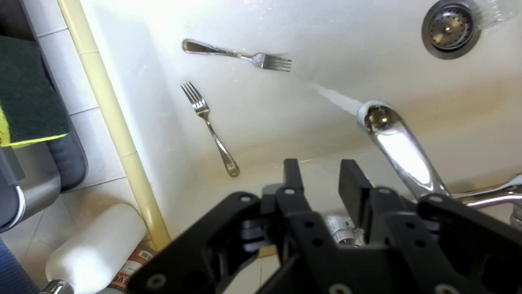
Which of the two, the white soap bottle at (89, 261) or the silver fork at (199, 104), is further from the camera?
It's the silver fork.
